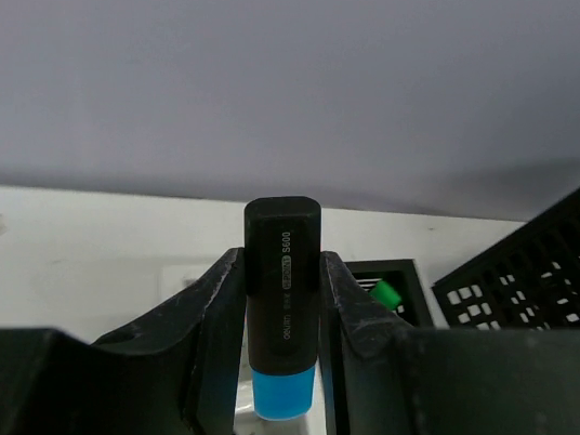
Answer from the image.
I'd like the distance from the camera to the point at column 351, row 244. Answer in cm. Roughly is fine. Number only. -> 52
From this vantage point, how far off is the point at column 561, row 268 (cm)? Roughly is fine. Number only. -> 37
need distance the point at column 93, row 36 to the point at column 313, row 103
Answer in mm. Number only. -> 189
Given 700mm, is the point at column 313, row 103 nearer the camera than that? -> Yes
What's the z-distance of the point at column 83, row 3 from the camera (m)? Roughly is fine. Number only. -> 0.29
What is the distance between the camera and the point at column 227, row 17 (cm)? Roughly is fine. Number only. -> 31
